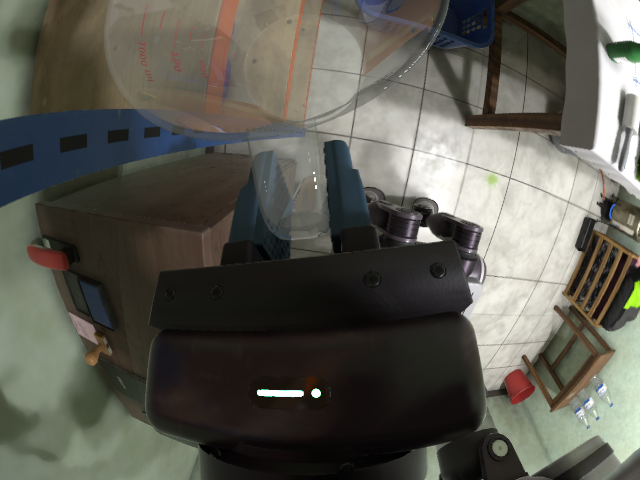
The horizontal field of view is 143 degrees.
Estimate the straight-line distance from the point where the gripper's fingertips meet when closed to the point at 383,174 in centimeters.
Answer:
111.4

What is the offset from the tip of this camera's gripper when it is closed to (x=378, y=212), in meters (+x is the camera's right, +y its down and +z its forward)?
(0.188, -0.052, 0.651)

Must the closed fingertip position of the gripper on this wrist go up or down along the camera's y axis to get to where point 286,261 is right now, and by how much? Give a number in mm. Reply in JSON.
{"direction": "down", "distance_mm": 39}

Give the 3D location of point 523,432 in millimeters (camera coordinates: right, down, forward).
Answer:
(1858, 1757, 1332)

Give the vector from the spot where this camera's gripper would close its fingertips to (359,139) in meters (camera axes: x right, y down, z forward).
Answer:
(0.188, -0.426, 0.978)

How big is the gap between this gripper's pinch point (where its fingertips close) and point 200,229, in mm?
217

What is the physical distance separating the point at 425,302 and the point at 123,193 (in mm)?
583

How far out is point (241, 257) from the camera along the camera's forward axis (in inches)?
3.14

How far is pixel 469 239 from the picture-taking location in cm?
69.2

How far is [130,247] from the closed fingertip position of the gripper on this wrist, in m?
0.321

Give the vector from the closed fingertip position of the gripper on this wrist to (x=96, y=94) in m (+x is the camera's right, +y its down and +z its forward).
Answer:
(-0.298, -0.165, 0.088)

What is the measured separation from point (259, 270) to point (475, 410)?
66 mm

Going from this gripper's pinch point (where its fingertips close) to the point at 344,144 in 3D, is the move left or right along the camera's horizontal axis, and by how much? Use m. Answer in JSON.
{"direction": "right", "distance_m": 0.018}

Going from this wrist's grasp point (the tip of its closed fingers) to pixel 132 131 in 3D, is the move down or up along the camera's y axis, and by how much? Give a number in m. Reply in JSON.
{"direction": "up", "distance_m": 0.041}

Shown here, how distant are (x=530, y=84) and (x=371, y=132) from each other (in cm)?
99.9

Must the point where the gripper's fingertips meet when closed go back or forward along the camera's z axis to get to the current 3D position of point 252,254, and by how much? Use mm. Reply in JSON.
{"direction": "back", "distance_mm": 45}

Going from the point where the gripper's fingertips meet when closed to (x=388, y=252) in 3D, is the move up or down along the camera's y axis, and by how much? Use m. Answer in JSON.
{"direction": "down", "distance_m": 0.037}

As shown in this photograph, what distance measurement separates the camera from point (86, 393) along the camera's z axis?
0.421m

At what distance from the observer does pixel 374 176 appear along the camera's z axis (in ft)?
3.834

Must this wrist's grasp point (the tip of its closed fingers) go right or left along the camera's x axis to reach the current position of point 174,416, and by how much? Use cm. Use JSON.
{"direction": "left", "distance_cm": 3.1}
